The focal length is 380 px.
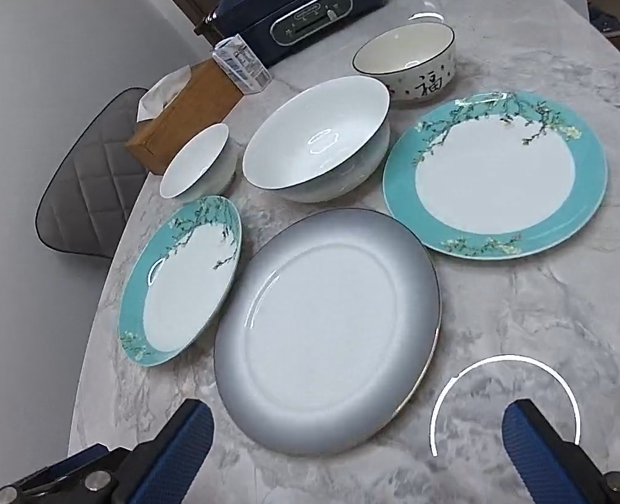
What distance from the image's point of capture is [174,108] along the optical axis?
1.917 feet

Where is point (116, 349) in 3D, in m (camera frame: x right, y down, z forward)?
(-0.279, 0.128, 0.471)

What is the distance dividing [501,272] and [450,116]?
178 millimetres

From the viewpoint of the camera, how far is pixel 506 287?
0.237 m

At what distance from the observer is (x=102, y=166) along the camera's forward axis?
2.941 ft

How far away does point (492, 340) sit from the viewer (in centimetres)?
22.4

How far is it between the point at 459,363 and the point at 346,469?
0.108 metres

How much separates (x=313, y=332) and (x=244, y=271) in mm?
107

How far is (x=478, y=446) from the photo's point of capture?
19.2 cm

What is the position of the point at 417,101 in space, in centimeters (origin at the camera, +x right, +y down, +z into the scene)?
(11.2, -16.7, 37.5)

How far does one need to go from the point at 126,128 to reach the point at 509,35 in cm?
93.1

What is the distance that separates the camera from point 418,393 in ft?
0.760

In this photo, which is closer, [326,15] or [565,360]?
[565,360]

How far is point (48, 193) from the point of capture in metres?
0.810

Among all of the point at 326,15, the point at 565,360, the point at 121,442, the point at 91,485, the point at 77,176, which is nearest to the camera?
the point at 91,485

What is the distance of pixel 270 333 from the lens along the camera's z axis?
32.4cm

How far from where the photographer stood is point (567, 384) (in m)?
0.181

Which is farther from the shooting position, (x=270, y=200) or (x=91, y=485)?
(x=270, y=200)

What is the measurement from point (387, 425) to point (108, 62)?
5.252 ft

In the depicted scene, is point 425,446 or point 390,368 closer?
point 425,446

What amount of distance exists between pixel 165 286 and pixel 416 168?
0.328 meters

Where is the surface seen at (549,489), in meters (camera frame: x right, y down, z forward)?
(0.058, 0.058, 0.065)

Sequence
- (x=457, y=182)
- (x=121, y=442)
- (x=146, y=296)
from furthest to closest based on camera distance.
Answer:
(x=146, y=296) → (x=121, y=442) → (x=457, y=182)
